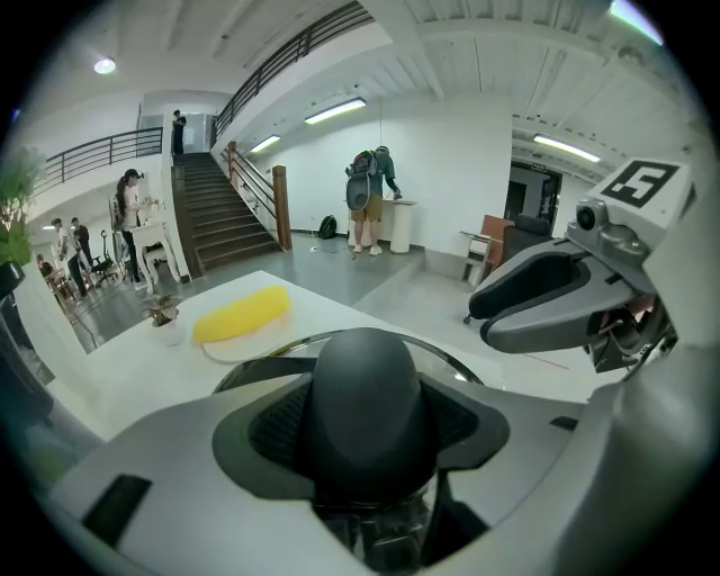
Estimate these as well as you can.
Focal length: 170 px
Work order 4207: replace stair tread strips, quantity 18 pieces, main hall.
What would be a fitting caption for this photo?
A robot's view of a bright indoor space with a staircase and several people.
Distance of point <360, 277> from the lens? Answer in cm.
167.3
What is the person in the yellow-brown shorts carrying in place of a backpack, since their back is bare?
Their back isn't bare; they're wearing a backpack.
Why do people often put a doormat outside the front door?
To wipe dirt off shoes.
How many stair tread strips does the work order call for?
The work order calls for 18 pieces.
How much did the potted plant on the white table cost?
Can't tell from the photo.
